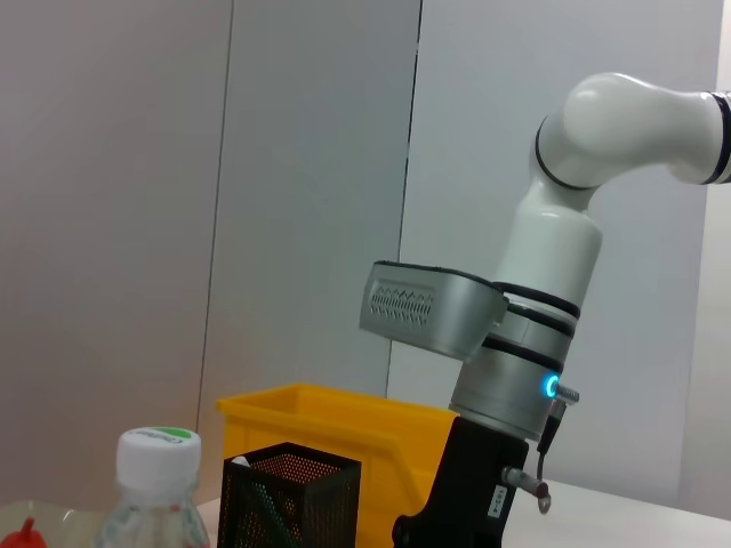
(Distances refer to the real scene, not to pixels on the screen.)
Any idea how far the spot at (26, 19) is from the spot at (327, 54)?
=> 0.396 m
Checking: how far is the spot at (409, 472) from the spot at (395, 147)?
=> 0.564 m
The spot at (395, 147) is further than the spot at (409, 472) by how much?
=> 0.450 m
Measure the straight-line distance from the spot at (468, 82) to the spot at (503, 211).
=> 0.194 m
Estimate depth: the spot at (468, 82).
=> 0.997 m
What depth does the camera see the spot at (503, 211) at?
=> 0.967 m
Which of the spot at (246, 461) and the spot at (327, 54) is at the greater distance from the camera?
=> the spot at (327, 54)
